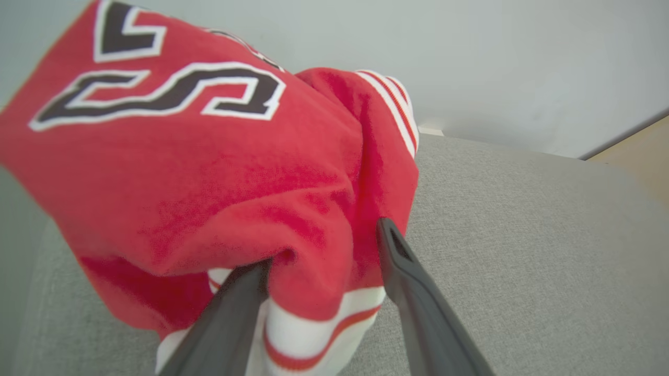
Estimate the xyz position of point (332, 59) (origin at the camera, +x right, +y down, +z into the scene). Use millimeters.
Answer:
(-2, -223, 381)

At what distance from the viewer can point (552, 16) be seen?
0.344 m

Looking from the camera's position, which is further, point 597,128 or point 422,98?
point 597,128

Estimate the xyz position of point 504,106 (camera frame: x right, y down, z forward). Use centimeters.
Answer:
(33.8, -20.1, 49.7)

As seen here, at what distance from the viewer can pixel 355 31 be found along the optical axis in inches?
13.70

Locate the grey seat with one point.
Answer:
(522,235)

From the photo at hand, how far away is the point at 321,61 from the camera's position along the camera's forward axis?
0.382m

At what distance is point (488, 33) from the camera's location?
0.365 meters

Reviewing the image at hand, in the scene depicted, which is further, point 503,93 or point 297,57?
point 503,93

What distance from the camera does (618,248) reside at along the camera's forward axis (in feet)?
0.901

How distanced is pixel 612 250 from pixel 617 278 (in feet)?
0.127

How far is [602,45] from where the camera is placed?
38.5 cm

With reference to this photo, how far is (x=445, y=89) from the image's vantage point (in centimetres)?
45.1

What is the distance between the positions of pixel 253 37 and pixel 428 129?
1.215 feet

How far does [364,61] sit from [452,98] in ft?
0.638

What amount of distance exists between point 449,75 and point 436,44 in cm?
7.0

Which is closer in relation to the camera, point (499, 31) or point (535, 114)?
point (499, 31)

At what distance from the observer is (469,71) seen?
422 millimetres
